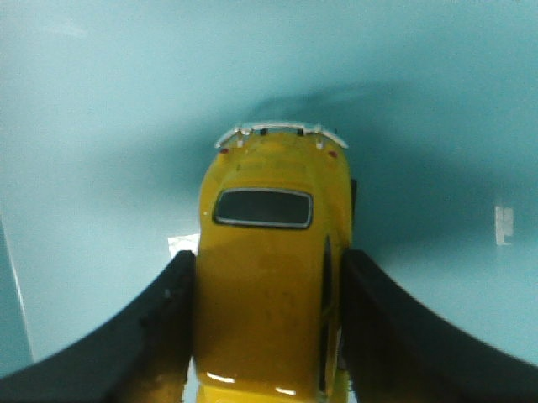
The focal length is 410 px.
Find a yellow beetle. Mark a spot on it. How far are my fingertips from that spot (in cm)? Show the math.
Where the fingertips would meet: at (268, 302), depth: about 11.6 cm
Yellow beetle: at (275, 195), depth: about 10.6 cm
Ahead = object depth - fingertip depth = 10.6 - 11.6 = -1.0 cm
Right of the fingertips: about 0.2 cm
Down from the fingertips: about -3.0 cm
Total distance = sqrt(ahead^2 + right^2 + down^2) = sqrt((-1.0)^2 + 0.2^2 + (-3.0)^2) = 3.2 cm
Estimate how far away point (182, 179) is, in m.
0.152
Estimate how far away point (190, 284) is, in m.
0.095
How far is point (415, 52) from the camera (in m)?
0.135
